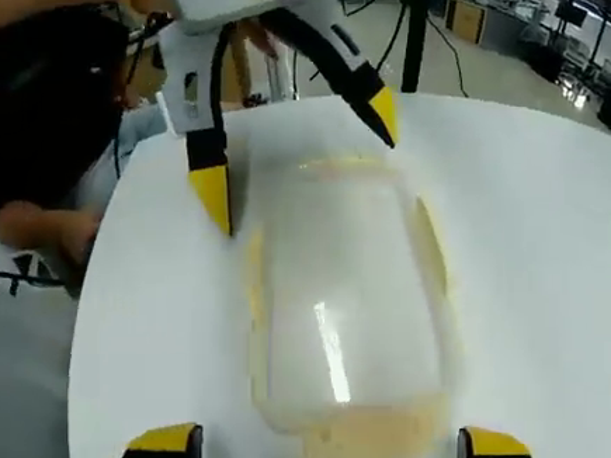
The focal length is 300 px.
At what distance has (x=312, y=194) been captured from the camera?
0.708 feet

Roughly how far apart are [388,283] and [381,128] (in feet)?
0.350

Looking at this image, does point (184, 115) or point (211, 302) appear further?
point (211, 302)

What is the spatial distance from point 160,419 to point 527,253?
0.860ft

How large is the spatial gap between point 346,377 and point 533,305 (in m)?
0.131

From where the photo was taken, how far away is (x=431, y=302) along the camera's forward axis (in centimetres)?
15.4

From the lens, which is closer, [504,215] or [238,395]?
[238,395]

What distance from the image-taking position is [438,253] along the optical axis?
0.575ft

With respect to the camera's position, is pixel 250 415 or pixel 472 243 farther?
pixel 472 243

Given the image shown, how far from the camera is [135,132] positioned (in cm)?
63.8

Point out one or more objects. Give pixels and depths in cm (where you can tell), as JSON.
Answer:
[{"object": "container", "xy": [346, 306], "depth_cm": 15.8}, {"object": "seated person", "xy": [30, 138]}]

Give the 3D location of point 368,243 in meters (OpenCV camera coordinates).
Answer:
(0.040, 0.009, 0.184)

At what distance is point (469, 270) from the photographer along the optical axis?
0.166 m

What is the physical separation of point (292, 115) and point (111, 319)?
0.823 feet

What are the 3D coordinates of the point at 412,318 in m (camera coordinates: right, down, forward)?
(0.059, 0.048, 0.150)

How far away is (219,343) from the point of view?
150 mm

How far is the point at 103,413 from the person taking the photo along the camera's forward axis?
0.125m

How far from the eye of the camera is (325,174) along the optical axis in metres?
0.229
